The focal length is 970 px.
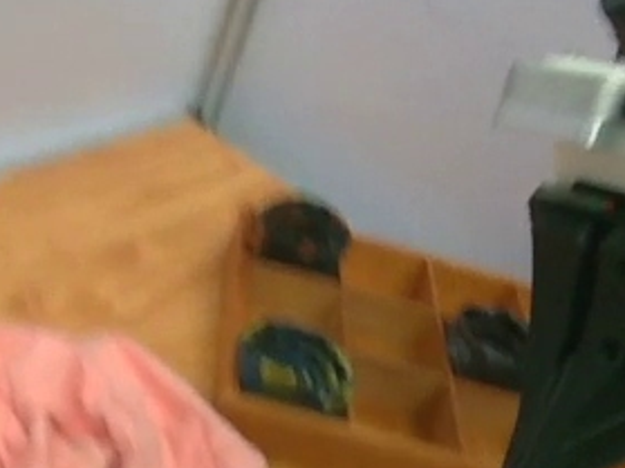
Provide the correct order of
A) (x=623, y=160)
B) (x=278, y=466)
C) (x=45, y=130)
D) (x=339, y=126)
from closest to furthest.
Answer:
1. (x=623, y=160)
2. (x=278, y=466)
3. (x=45, y=130)
4. (x=339, y=126)

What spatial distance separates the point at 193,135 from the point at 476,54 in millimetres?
288

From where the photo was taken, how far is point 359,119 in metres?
1.036

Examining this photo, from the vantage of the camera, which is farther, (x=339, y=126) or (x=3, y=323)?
(x=339, y=126)

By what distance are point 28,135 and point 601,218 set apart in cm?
64.6

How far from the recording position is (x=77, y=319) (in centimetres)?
73.2

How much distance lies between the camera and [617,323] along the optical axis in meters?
0.377

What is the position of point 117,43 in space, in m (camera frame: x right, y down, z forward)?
(-0.191, -0.183, 0.948)

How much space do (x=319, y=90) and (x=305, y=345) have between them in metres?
0.418

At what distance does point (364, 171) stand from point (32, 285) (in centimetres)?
41.6

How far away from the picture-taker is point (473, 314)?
810 millimetres

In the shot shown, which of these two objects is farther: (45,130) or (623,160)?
(45,130)

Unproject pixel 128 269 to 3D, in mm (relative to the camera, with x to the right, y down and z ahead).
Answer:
(-155, 29, 806)

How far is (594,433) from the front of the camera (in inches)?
15.63

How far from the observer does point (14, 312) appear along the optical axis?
0.711m

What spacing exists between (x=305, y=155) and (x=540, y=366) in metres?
0.703

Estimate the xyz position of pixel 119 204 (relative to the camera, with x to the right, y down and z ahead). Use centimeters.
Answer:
(-17.7, -2.7, 88.2)

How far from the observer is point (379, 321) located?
80.0 cm

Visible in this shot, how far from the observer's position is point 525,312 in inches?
35.73

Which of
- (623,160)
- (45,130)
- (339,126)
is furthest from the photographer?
(339,126)

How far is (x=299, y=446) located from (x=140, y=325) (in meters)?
0.168

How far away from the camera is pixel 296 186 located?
43.30 inches
